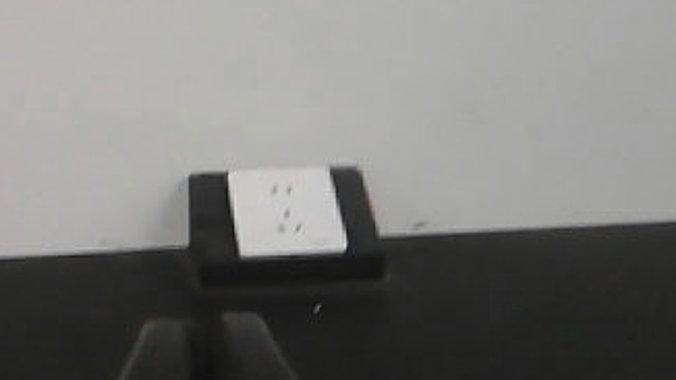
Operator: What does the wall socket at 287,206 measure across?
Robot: 8.7cm
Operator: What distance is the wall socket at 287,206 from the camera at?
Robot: 83.1cm
